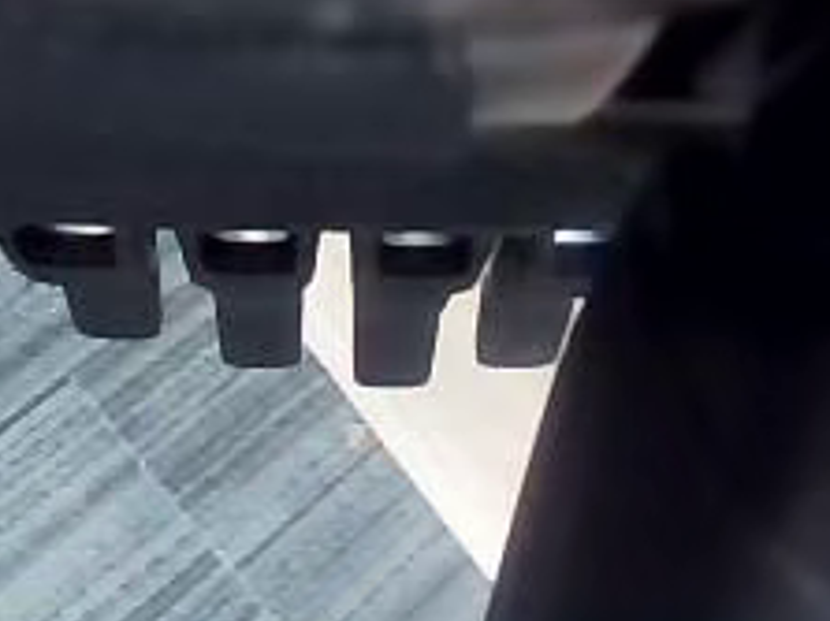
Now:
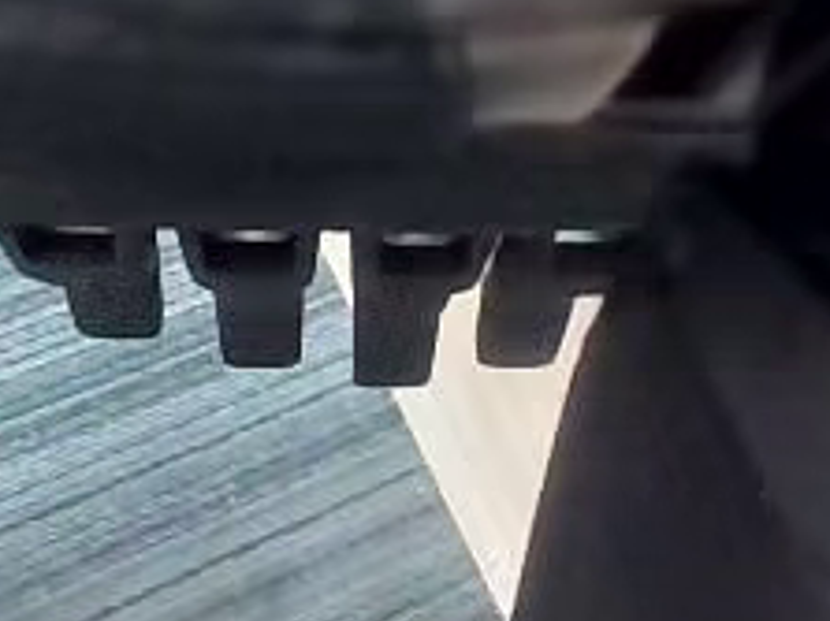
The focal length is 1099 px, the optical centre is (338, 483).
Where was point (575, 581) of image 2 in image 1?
on the gripper
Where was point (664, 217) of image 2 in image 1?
on the gripper
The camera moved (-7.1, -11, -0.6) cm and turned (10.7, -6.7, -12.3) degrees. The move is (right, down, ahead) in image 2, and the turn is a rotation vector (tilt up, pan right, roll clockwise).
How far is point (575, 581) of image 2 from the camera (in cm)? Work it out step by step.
Same point in image 1: it moves with the camera, so can't triangulate
Depth ≈ 6.2 cm
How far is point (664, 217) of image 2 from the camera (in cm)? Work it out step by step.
Same point in image 1: it moves with the camera, so can't triangulate
Depth ≈ 5.4 cm
